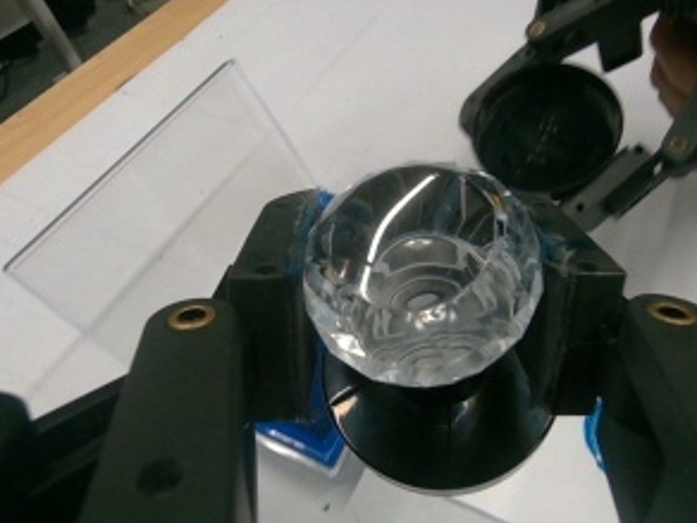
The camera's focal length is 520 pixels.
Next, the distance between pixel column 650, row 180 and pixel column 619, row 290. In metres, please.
0.113m.
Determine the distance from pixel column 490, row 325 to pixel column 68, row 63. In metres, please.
1.891m.
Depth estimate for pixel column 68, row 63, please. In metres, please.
1.637m.
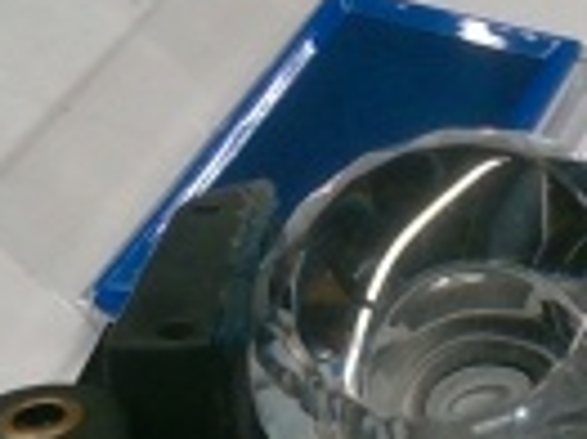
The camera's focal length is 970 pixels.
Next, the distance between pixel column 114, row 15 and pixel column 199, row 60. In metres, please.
0.034m.
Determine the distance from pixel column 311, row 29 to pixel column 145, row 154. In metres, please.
0.064m.
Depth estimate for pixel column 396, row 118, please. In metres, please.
0.278m.
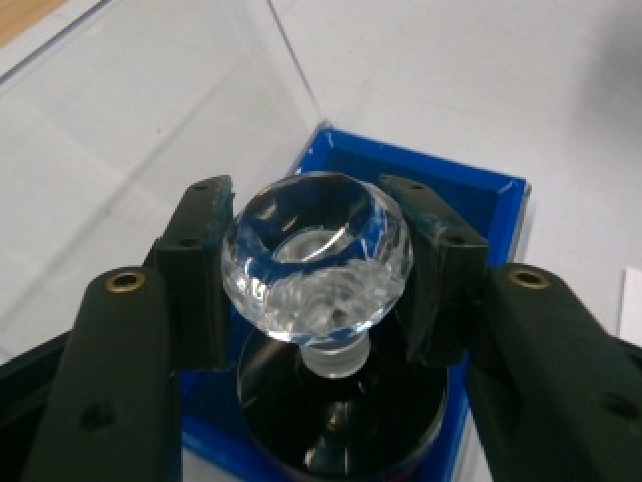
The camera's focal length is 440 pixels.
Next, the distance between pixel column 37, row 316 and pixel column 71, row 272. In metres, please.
0.020m.
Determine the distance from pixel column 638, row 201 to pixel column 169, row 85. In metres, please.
0.224m.
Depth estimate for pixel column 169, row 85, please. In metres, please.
0.229m.
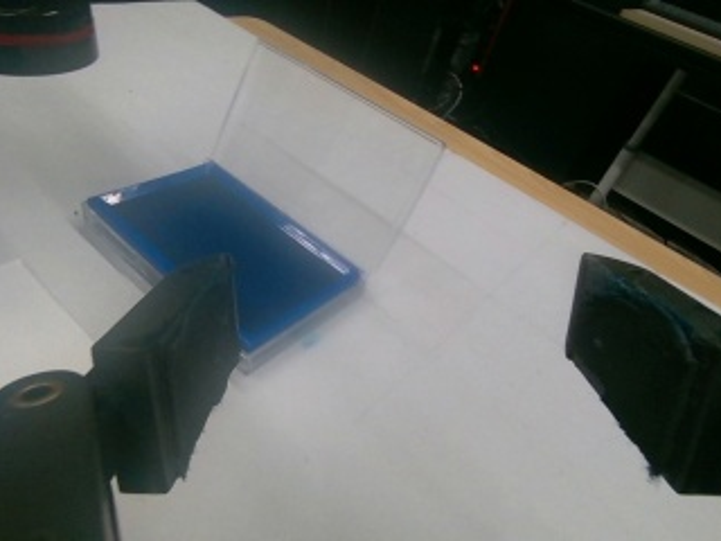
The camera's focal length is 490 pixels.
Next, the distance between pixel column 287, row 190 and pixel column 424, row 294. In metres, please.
0.107m.
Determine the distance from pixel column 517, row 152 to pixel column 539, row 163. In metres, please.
0.106m.
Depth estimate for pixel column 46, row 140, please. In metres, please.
0.318m.
